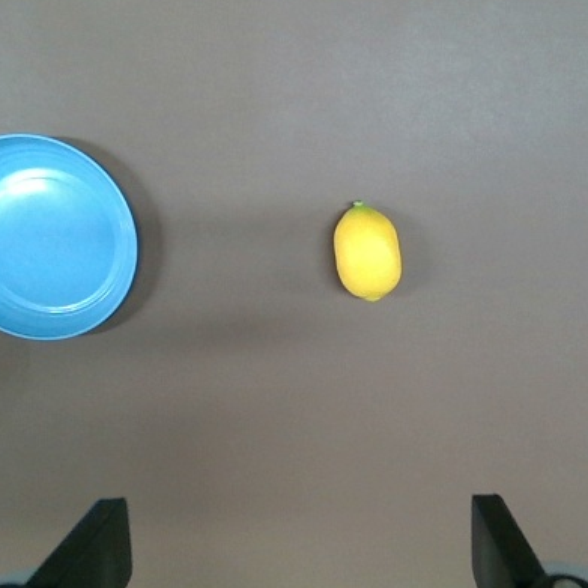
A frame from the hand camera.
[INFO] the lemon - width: 5.6 cm
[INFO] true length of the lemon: 9.6 cm
